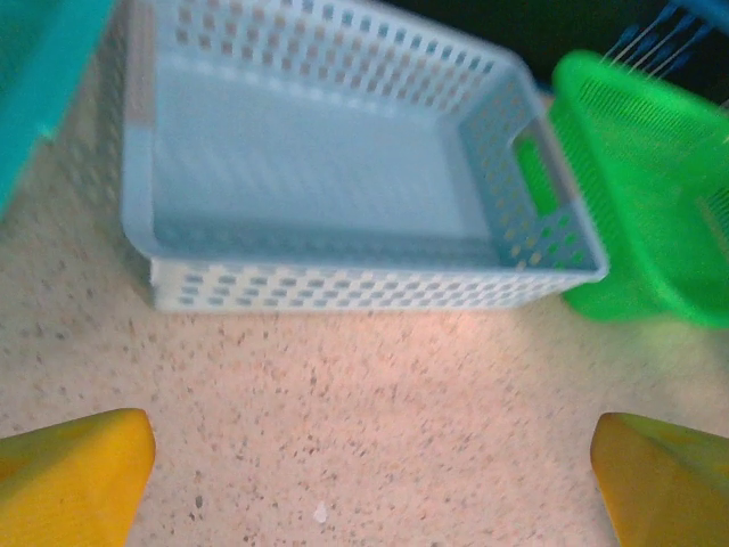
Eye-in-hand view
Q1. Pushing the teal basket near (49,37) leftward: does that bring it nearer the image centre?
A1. no

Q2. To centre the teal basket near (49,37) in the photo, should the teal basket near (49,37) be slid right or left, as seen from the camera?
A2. right

